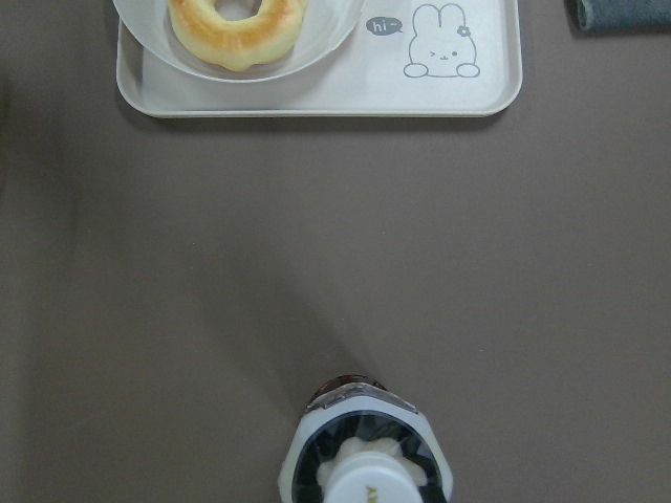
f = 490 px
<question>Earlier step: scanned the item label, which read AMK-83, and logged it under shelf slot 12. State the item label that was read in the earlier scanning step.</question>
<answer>The item label read AMK-83.</answer>
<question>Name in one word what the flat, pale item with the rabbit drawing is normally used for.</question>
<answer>Serving</answer>
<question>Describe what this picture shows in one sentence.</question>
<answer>A bottle with a white cap stands on a grey-brown surface, seen from above, with a ring-shaped bread in a white bowl on a rabbit-print tray and a bit of blue fabric at the top.</answer>
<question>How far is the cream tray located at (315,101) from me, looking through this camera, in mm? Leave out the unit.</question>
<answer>373</answer>
